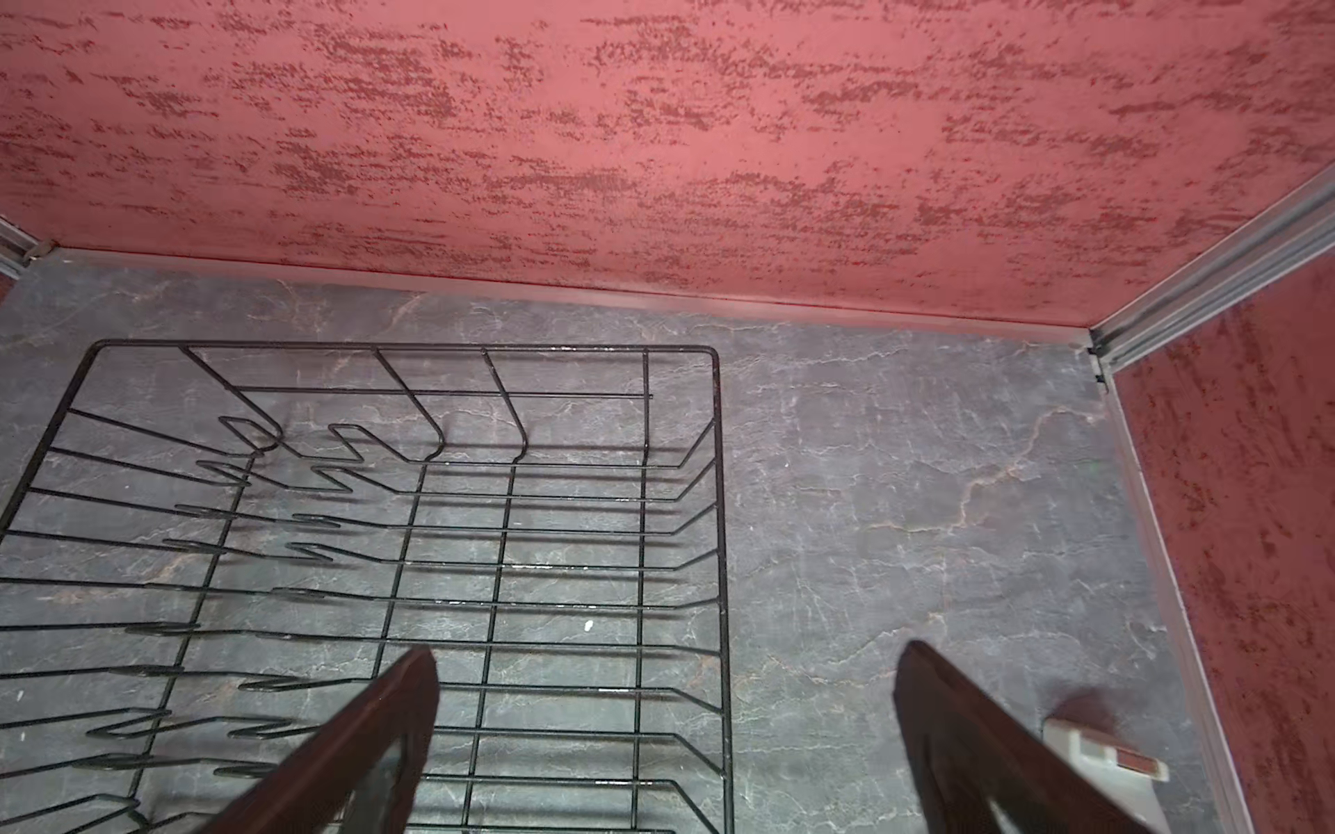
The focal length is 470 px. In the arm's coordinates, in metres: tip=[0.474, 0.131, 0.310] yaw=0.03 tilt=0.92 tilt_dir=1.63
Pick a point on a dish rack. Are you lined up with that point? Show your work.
Dish rack: at (503, 567)
Spot straight below the gripper: (673, 662)
Error right in the picture ≈ -0.137 m
Error up in the picture ≈ 0.062 m
Picture right, in the arm's axes = (cos(yaw), sin(yaw)) = (cos(0.03), sin(0.03)) = (1.000, 0.030)
Picture up, in the arm's axes = (-sin(yaw), cos(yaw)) = (-0.030, 1.000)
Move = error right × picture right + error up × picture up = -0.137 × (1.000, 0.030) + 0.062 × (-0.030, 1.000) = (-0.139, 0.058) m
New position = tip + move = (0.474, 0.131) + (-0.139, 0.058) = (0.335, 0.189) m
Length of the move = √((-0.139)² + 0.058²) = 0.151 m
Lined up (within 0.02 m)? 0.151 ≥ 0.02, so no
